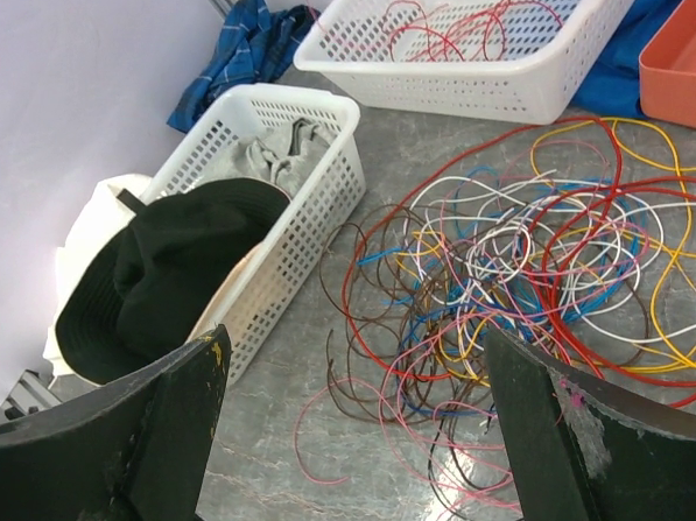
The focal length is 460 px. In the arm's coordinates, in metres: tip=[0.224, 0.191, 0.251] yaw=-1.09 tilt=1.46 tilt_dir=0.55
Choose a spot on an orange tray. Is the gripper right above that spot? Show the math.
Orange tray: pixel (689, 60)
Spot straight below the gripper: (517, 464)
Offset right in the image ~ 0.213 m
Offset up in the image ~ 0.313 m
Image right, in the arm's axes = (cos(yaw), sin(yaw)) = (cos(-1.09), sin(-1.09)) = (0.462, -0.887)
Image up, in the arm's axes = (-sin(yaw), cos(yaw)) = (0.887, 0.462)
Move = offset right * image right + offset up * image up = 0.213 * (0.462, -0.887) + 0.313 * (0.887, 0.462) = (0.376, -0.044) m
New position = tip + move = (0.224, 0.191) + (0.376, -0.044) = (0.600, 0.147) m
Distance to move = sqrt(0.376**2 + (-0.044)**2) = 0.379 m
Lined up (within 0.02 m)? 0.379 >= 0.02, so no
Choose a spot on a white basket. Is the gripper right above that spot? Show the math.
White basket: pixel (529, 86)
Spot straight below the gripper: (517, 464)
Offset right in the image ~ 0.081 m
Offset up in the image ~ 0.265 m
Image right, in the arm's axes = (cos(yaw), sin(yaw)) = (cos(-1.09), sin(-1.09)) = (0.462, -0.887)
Image up, in the arm's axes = (-sin(yaw), cos(yaw)) = (0.887, 0.462)
Move = offset right * image right + offset up * image up = 0.081 * (0.462, -0.887) + 0.265 * (0.887, 0.462) = (0.272, 0.051) m
New position = tip + move = (0.224, 0.191) + (0.272, 0.051) = (0.496, 0.242) m
Distance to move = sqrt(0.272**2 + 0.051**2) = 0.277 m
Lined up (within 0.02 m)? 0.277 >= 0.02, so no
